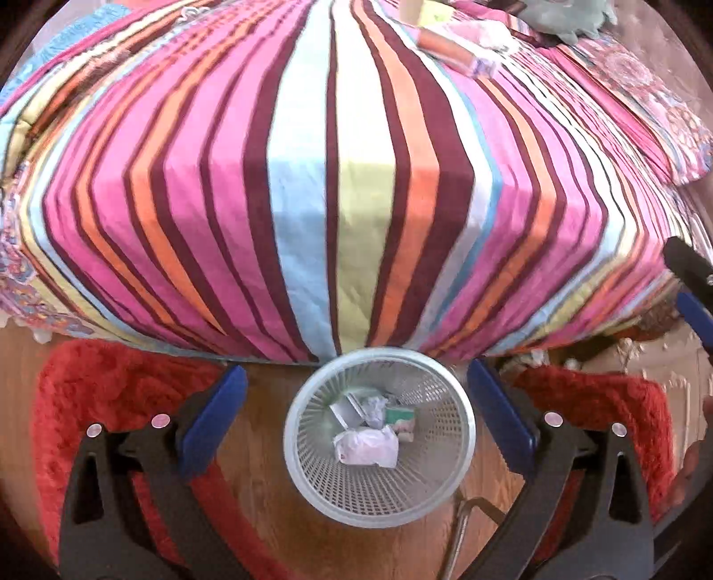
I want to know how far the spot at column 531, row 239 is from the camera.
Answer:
Roughly 7 inches.
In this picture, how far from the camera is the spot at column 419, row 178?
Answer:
Roughly 6 inches.
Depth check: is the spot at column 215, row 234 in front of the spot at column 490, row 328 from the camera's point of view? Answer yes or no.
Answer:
Yes.
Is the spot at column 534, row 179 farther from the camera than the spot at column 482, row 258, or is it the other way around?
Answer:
The spot at column 482, row 258.
